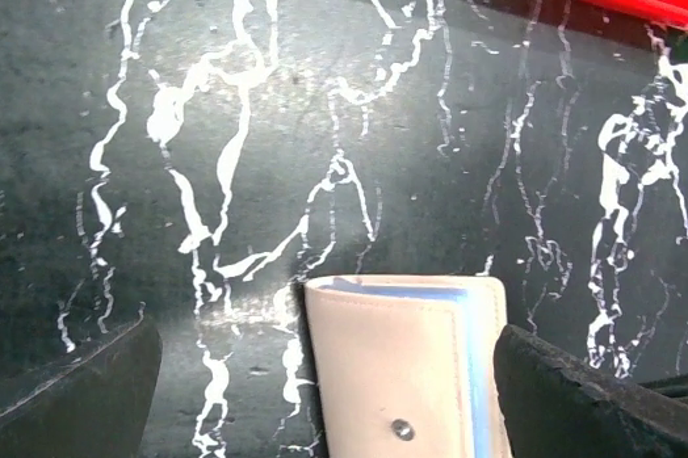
1. Q: how far are the fingertips from the wallet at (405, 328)?
60 mm
